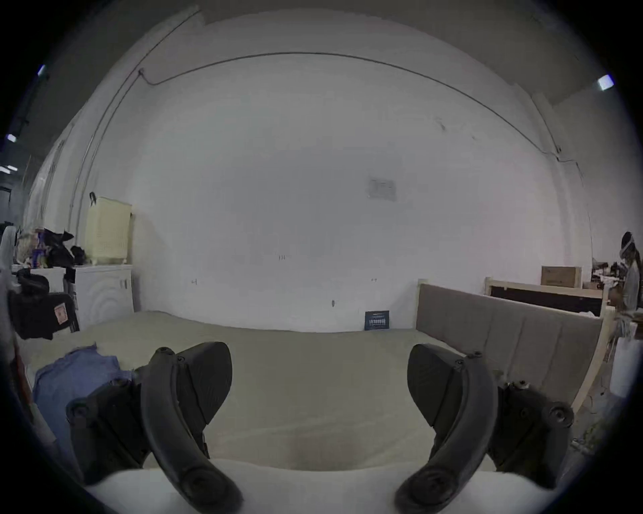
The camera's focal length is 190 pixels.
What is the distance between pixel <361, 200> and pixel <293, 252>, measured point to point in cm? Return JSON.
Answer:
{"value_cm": 57}
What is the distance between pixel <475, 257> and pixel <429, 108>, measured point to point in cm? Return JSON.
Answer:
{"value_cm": 150}
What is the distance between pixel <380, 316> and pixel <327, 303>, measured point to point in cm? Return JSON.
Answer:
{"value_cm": 39}
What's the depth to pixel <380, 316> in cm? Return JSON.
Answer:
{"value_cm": 123}
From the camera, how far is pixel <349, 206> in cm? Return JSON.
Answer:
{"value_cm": 123}
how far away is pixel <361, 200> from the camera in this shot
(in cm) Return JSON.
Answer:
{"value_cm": 124}
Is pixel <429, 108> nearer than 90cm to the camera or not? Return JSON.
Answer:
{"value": false}
